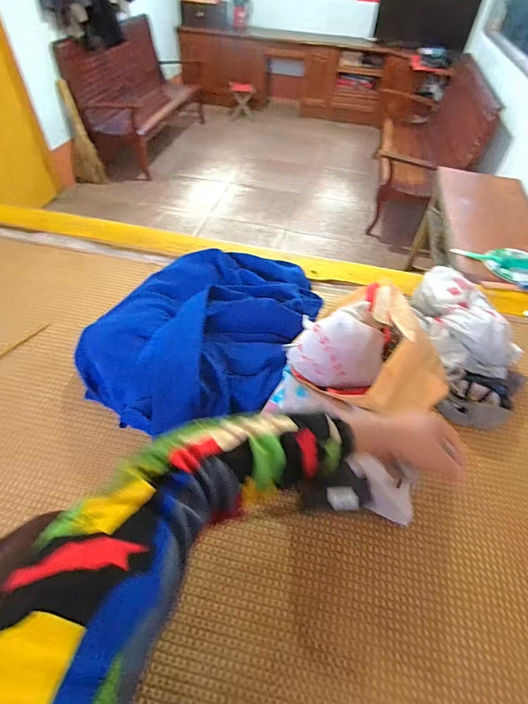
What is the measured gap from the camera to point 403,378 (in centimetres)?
74.8

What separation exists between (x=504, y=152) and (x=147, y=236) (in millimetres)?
2069

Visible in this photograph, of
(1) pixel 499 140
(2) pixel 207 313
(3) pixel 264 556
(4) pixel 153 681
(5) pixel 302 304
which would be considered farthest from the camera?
(1) pixel 499 140

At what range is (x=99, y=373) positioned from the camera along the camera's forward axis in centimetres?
87.7

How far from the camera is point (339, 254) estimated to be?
2593 mm

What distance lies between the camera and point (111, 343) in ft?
2.883

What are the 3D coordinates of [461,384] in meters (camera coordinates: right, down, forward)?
(0.519, 0.086, 0.960)

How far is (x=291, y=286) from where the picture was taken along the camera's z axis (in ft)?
3.489

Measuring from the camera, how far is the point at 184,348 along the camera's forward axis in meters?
0.815

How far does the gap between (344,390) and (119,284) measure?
939 mm

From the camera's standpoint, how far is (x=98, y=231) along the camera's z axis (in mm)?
1380

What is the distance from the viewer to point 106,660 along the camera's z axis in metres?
0.165

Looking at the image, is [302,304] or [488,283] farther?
[488,283]

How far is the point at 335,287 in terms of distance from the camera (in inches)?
48.39

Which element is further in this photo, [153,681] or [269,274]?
[269,274]

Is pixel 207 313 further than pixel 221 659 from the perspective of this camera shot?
Yes

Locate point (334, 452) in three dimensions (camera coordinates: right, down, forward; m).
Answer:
(0.063, 0.091, 0.331)

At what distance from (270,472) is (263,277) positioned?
836 mm

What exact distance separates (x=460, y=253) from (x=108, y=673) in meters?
1.560

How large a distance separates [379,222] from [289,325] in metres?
2.038

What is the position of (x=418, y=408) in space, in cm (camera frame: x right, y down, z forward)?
(34.9, 12.8, 82.7)

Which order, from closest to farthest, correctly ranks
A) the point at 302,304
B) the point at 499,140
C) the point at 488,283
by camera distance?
the point at 302,304
the point at 488,283
the point at 499,140

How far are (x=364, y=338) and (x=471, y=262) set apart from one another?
3.004 feet
